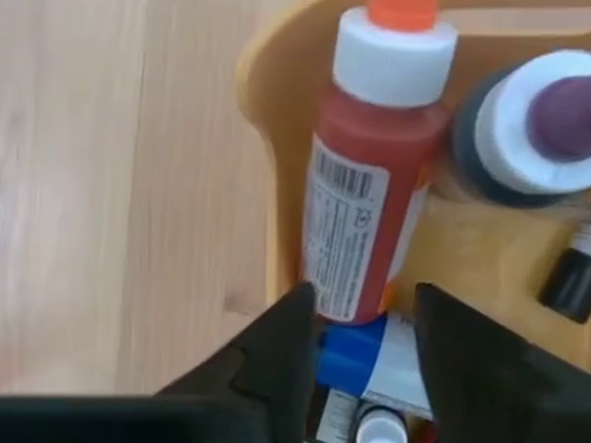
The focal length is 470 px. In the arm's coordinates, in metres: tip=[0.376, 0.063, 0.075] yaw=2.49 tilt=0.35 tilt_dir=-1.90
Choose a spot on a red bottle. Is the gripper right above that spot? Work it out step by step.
Red bottle: pixel (363, 184)
Going straight down, the gripper lands at: (363, 292)
Gap right in the image ≈ 0.000 m
Gap up in the image ≈ 0.031 m
Image right, in the arm's axes = (cos(yaw), sin(yaw)) = (cos(2.49), sin(2.49)) = (-0.795, 0.606)
Image up, in the arm's axes = (-sin(yaw), cos(yaw)) = (-0.606, -0.795)
Move = gap right * image right + gap up * image up = 0.000 * (-0.795, 0.606) + 0.031 * (-0.606, -0.795) = (-0.019, -0.025) m
Goal = tip + move = (0.376, 0.063) + (-0.019, -0.025) = (0.357, 0.038) m
Distance to move = sqrt((-0.019)^2 + (-0.025)^2) = 0.031 m
Lined up (within 0.02 m)? 0.031 >= 0.02, so no
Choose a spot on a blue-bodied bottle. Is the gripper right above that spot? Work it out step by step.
Blue-bodied bottle: pixel (353, 356)
Going straight down, the gripper lands at: (363, 292)
Gap right in the image ≈ -0.003 m
Gap up in the image ≈ -0.025 m
Image right, in the arm's axes = (cos(yaw), sin(yaw)) = (cos(2.49), sin(2.49)) = (-0.795, 0.606)
Image up, in the arm's axes = (-sin(yaw), cos(yaw)) = (-0.606, -0.795)
Move = gap right * image right + gap up * image up = -0.003 * (-0.795, 0.606) + (-0.025) * (-0.606, -0.795) = (0.018, 0.018) m
Goal = tip + move = (0.376, 0.063) + (0.018, 0.018) = (0.394, 0.081) m
Distance to move = sqrt(0.018^2 + 0.018^2) = 0.025 m
Lined up (within 0.02 m)? 0.025 >= 0.02, so no
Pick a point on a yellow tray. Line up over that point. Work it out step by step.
Yellow tray: pixel (474, 288)
Going straight down, the gripper lands at: (363, 292)
Gap right in the image ≈ 0.044 m
Gap up in the image ≈ -0.005 m
Image right, in the arm's axes = (cos(yaw), sin(yaw)) = (cos(2.49), sin(2.49)) = (-0.795, 0.606)
Image up, in the arm's axes = (-sin(yaw), cos(yaw)) = (-0.606, -0.795)
Move = gap right * image right + gap up * image up = 0.044 * (-0.795, 0.606) + (-0.005) * (-0.606, -0.795) = (-0.032, 0.031) m
Goal = tip + move = (0.376, 0.063) + (-0.032, 0.031) = (0.344, 0.094) m
Distance to move = sqrt((-0.032)^2 + 0.031^2) = 0.045 m
Lined up to begin with (within 0.02 m)? 0.045 >= 0.02, so no
